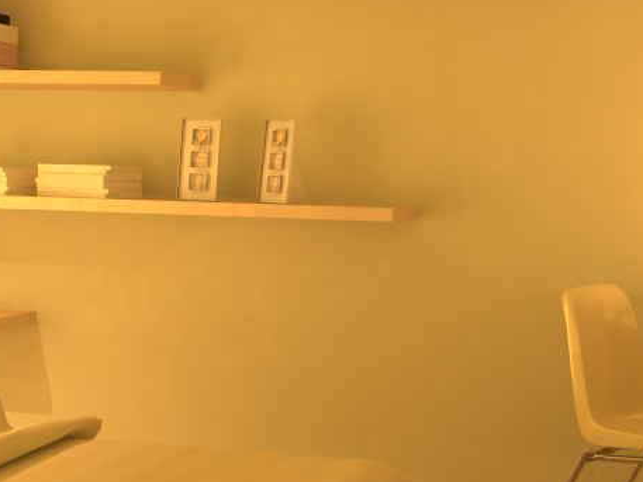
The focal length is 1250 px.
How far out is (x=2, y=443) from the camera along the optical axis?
109 inches

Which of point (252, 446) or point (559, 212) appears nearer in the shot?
point (559, 212)

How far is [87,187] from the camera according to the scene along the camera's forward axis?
13.3ft

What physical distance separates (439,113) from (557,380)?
0.92 metres

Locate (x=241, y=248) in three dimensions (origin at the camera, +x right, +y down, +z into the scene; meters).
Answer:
(-0.26, 0.02, 4.18)

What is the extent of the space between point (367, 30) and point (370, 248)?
0.70 m

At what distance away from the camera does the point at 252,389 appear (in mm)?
4185

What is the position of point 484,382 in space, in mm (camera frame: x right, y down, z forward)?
(516, 449, 3939)

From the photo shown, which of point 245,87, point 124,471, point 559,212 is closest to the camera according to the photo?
point 124,471

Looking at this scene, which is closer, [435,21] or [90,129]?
[435,21]

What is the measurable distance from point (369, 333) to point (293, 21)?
3.44ft

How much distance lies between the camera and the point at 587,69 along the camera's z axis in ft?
12.4

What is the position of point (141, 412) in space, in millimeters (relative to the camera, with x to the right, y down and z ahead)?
(-597, 573, 4312)

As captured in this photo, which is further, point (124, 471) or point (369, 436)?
point (369, 436)

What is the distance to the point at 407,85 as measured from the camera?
398cm

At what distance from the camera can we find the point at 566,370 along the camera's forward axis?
386 centimetres

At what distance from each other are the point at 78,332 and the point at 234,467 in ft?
5.63

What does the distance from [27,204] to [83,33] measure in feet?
2.14

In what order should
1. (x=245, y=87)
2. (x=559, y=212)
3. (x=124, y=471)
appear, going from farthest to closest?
(x=245, y=87) → (x=559, y=212) → (x=124, y=471)

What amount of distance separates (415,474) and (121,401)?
1.04 meters

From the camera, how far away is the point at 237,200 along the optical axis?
4.18 m

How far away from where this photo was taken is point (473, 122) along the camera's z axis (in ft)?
12.8

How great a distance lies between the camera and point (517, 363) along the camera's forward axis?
3.90 meters
